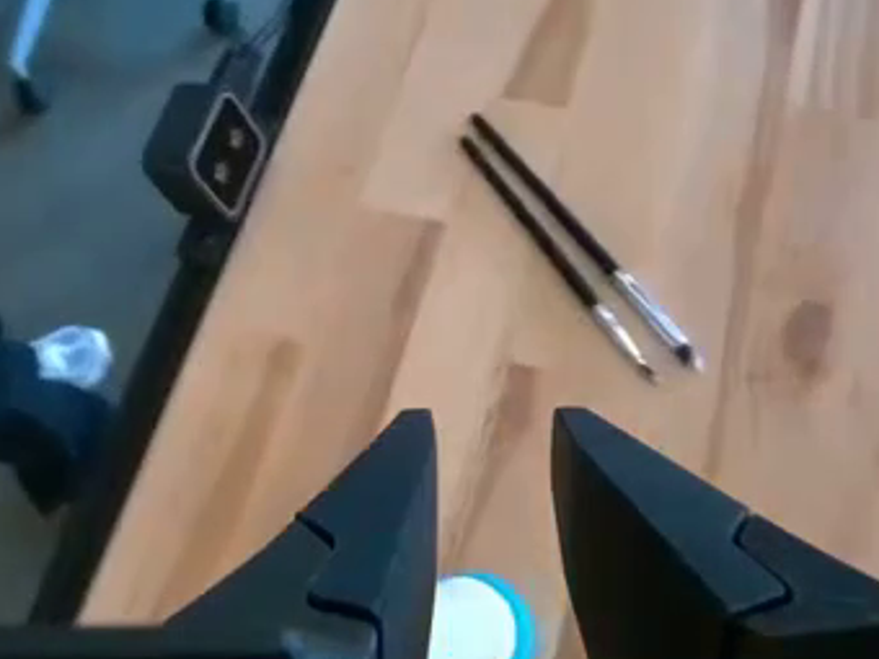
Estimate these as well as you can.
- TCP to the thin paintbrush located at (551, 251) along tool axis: 10 in
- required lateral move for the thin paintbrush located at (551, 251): right
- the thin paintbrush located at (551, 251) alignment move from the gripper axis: right 2 in, down 2 in
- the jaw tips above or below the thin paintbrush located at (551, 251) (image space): below
